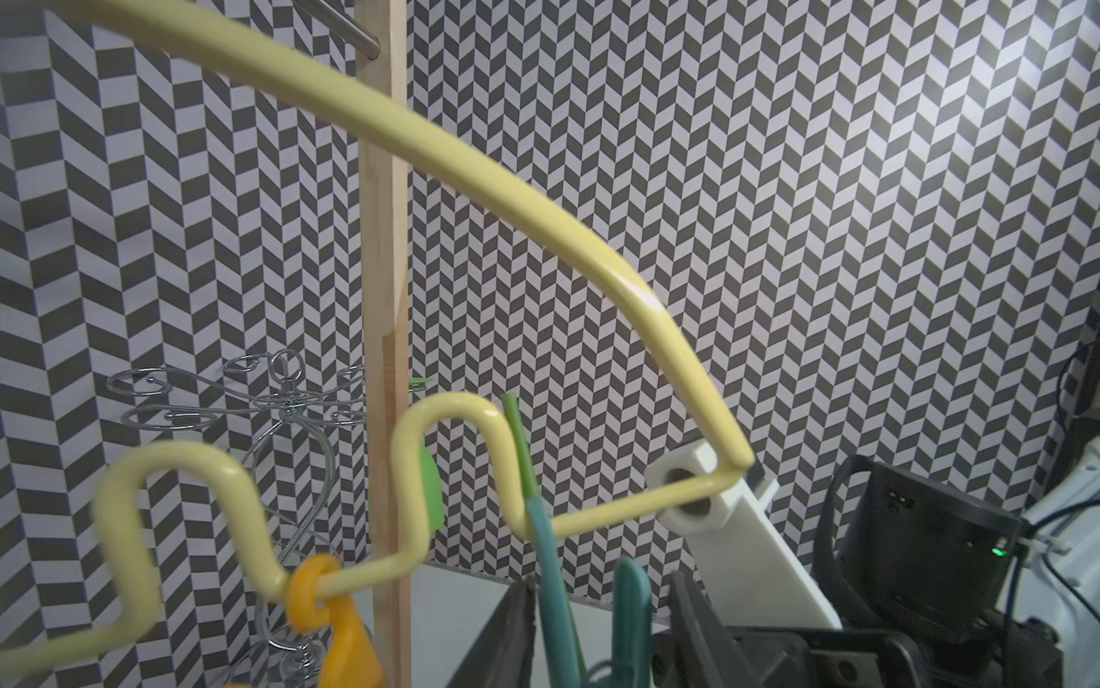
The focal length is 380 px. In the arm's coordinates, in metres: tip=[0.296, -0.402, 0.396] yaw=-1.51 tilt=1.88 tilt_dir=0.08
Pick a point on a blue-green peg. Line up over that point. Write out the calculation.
Blue-green peg: at (550, 566)
Where the gripper would land: (583, 587)
Offset right in the picture ≈ -0.007 m
Offset up in the picture ≈ -0.008 m (measured parallel to the ground, though from here the point appears above the landing spot)
Picture right, in the arm's axes = (cos(yaw), sin(yaw)) = (cos(-1.51), sin(-1.51)) = (0.061, -0.998)
Picture up, in the arm's axes = (-sin(yaw), cos(yaw)) = (0.998, 0.061)
Move = offset right × picture right + offset up × picture up = -0.007 × (0.061, -0.998) + (-0.008) × (0.998, 0.061) = (-0.008, 0.006) m
Target = tip + move = (0.296, -0.402) + (-0.008, 0.006) = (0.288, -0.396) m
Length of the move = √((-0.008)² + 0.006²) = 0.010 m
Lined up before moving (within 0.02 m)? 0.010 < 0.02, so yes
